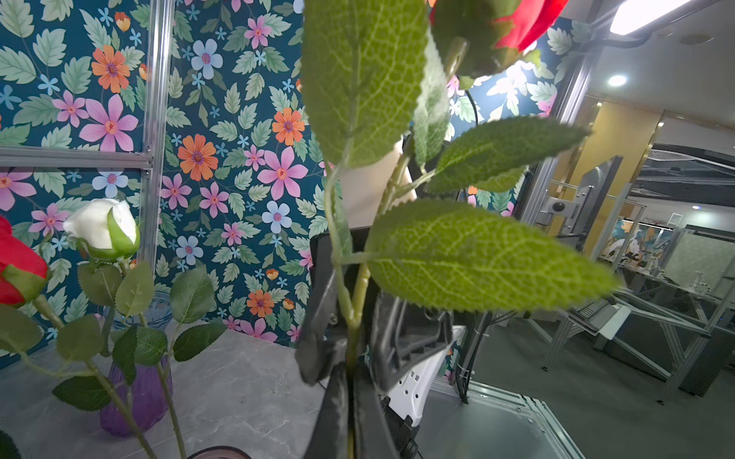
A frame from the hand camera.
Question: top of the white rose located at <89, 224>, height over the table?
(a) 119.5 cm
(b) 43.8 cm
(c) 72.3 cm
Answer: b

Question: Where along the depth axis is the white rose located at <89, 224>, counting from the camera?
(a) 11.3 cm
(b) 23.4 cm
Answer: b

